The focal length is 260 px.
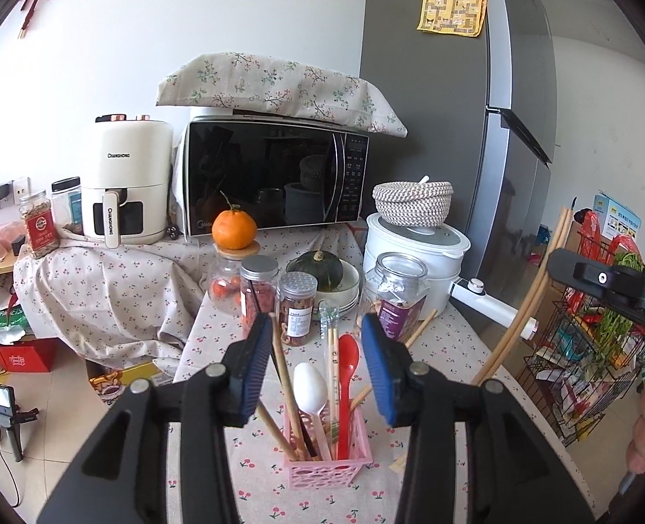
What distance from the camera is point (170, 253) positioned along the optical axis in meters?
0.513

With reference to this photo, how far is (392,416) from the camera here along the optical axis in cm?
6.7

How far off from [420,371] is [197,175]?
1.680 feet

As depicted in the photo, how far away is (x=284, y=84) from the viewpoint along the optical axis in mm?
439

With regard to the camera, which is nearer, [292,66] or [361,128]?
[292,66]

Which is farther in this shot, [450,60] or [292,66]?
[450,60]

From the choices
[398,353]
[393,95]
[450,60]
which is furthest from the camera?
[393,95]

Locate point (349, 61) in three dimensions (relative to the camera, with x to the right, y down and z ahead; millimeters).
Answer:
(110, -773, 788)

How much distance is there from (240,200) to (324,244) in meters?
0.288

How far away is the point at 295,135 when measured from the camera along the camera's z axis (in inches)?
20.66

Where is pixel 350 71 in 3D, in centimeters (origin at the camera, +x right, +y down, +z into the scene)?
(11.2, -73.6, 81.0)

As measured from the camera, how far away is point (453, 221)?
0.647 metres

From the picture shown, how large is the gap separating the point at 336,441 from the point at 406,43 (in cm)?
101.2

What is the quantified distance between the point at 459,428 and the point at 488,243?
459mm

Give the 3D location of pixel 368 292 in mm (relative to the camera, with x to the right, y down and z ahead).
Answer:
(76, 51, 427)

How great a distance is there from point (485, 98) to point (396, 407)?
72.3 cm

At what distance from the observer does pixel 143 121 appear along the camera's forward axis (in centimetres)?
39.3

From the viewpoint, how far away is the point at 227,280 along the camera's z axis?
1.516 feet

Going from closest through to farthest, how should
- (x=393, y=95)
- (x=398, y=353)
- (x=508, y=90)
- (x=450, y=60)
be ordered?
(x=398, y=353)
(x=508, y=90)
(x=450, y=60)
(x=393, y=95)

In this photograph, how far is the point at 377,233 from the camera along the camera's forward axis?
0.495m

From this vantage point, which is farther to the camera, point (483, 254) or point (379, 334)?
point (483, 254)

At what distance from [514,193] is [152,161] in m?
0.927

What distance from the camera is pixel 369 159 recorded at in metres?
0.878
